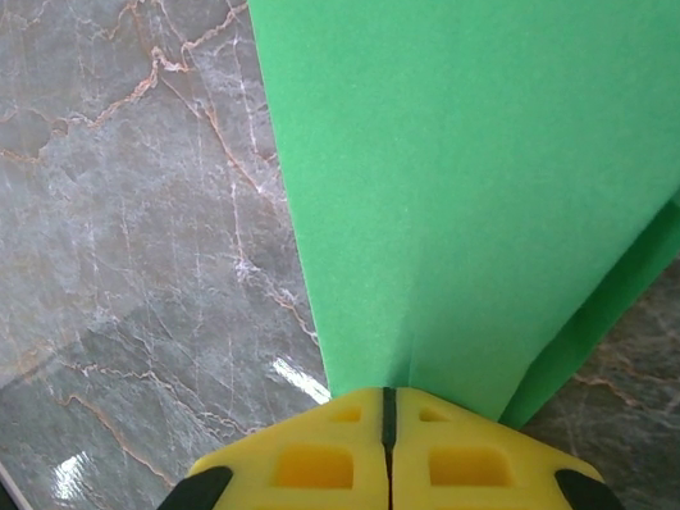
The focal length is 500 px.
What lateral correction lines the TCP up with the paper @ (492, 153)? Answer: right: 0.014 metres
Where is the paper @ (492, 153) vertically relative to where my hand is pointing, in the wrist camera image? Answer: up: 0.050 metres
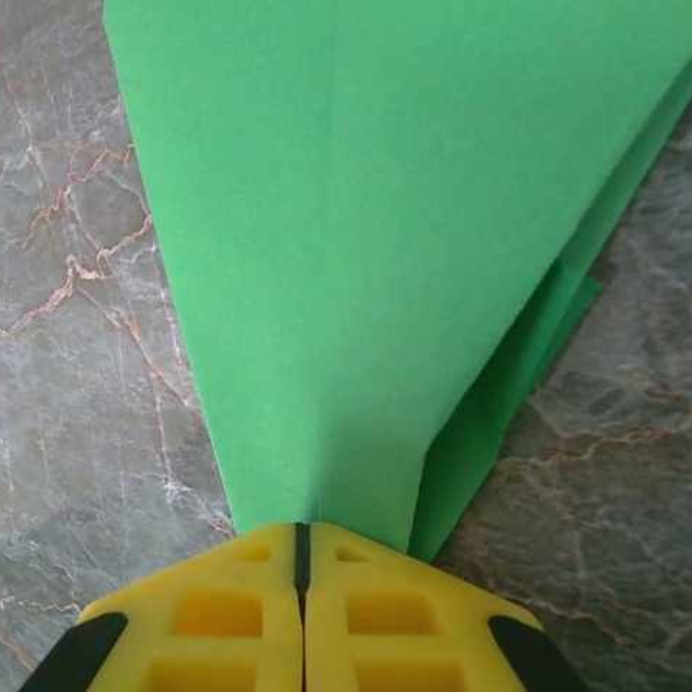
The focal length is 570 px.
What lateral correction lines the TCP up with the paper @ (389, 216)? Answer: right: 0.011 metres
Where is the paper @ (389, 216) vertically relative to where my hand is pointing, in the wrist camera image? Answer: up: 0.054 metres
